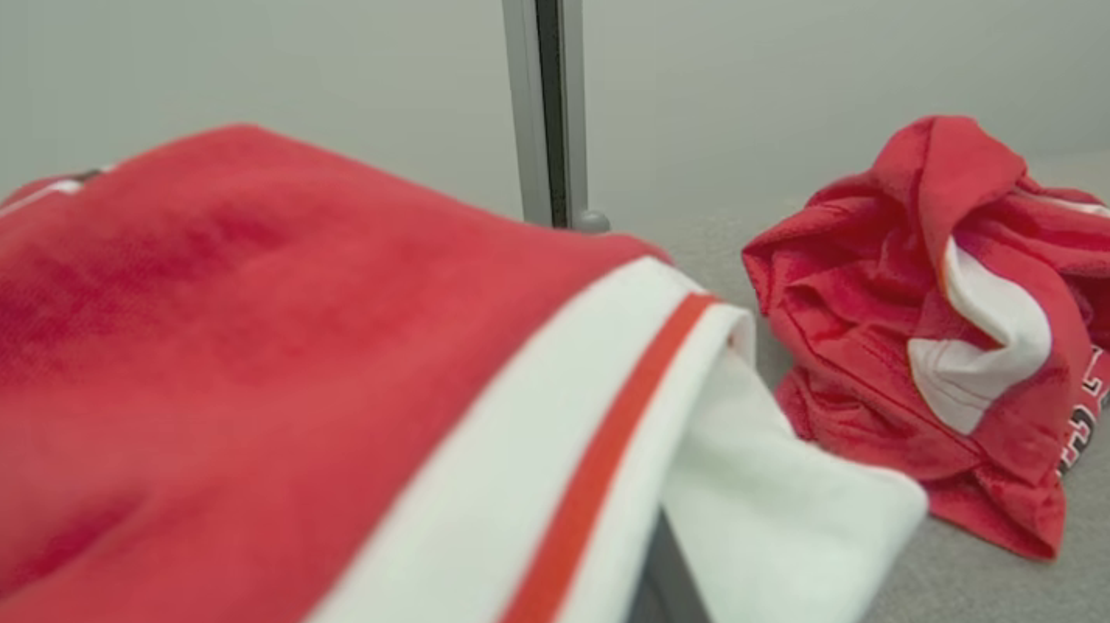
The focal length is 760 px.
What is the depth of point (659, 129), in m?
0.795
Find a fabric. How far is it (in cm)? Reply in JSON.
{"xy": [967, 294], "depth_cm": 25.6}
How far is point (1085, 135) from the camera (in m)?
0.925
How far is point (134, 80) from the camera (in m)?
0.643
